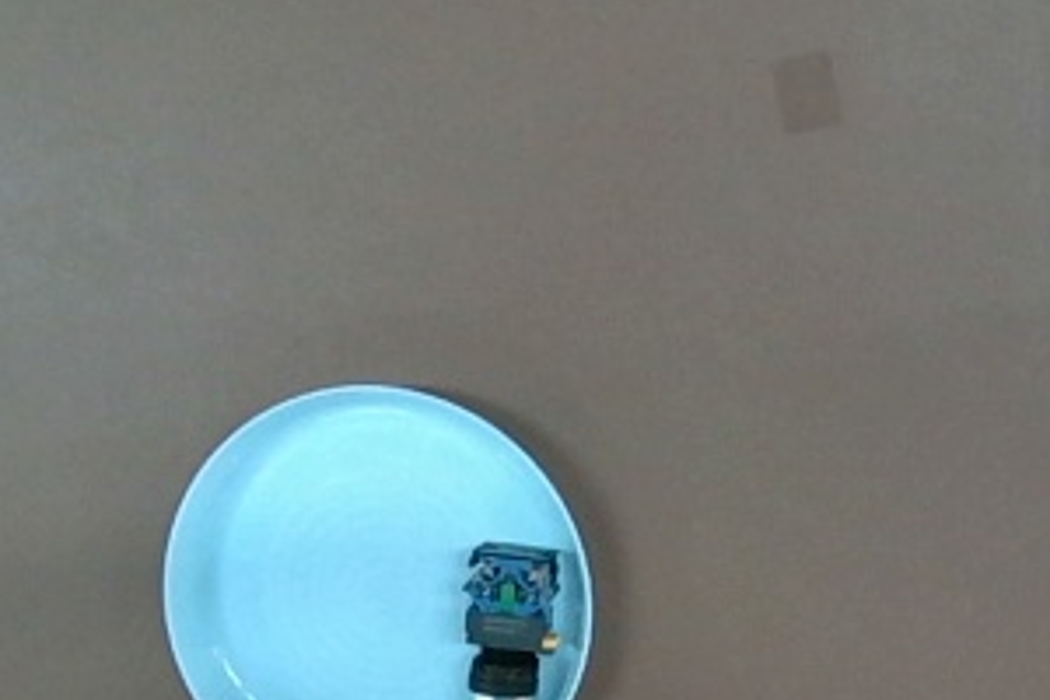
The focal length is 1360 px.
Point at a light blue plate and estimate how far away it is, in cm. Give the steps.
Location: (386, 600)
Endpoints: (162, 600), (593, 600)
Size in pixels = 593 − 162 = 431 px
Real size ≈ 18.5 cm
Depth = focal length × real size ÷ size in pixels = 1360 × 18.5 ÷ 431 = 58.4 cm
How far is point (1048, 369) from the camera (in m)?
0.552
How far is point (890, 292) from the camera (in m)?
0.553
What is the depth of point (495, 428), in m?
0.576
